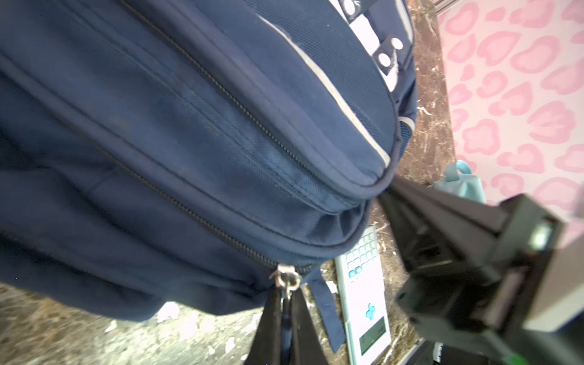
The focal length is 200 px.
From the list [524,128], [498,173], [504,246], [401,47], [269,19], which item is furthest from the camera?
[498,173]

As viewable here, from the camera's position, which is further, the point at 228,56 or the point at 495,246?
the point at 495,246

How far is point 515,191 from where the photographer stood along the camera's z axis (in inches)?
20.48

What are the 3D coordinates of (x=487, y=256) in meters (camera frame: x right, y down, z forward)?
(0.114, 0.039, 0.115)

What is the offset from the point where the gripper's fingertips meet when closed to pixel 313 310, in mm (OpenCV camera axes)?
(35, 92, 150)

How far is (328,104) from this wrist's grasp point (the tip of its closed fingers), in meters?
0.093

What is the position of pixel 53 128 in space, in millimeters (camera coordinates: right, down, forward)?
(-94, -20, 83)

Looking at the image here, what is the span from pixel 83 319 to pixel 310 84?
0.201 m

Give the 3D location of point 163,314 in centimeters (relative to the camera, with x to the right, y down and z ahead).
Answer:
(-9.6, 9.9, 16.2)

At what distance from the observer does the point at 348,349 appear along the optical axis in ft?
0.868

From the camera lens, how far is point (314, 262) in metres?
0.098

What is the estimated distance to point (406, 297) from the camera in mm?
155

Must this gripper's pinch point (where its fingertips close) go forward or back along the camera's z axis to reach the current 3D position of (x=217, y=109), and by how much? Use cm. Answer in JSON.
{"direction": "back", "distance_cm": 1.7}

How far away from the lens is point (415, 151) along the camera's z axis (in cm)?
42.7

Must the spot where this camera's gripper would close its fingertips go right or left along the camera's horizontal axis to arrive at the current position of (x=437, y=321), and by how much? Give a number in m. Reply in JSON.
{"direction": "right", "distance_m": 0.096}

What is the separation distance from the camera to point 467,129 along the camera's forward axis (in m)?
0.583

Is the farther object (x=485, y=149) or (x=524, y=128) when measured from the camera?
(x=485, y=149)

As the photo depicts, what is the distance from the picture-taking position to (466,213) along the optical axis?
0.132 meters

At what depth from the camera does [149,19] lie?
0.071 meters

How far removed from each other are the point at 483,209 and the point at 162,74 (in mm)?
191

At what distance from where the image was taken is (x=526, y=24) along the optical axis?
1.586 ft

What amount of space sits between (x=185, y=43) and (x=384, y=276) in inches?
14.73

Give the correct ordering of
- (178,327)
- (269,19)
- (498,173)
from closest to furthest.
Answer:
(269,19) → (178,327) → (498,173)

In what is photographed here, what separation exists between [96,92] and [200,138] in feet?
0.128

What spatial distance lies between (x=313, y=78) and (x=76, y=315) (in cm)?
20.4

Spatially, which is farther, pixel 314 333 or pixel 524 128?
pixel 524 128

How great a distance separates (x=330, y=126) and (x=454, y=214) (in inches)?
4.12
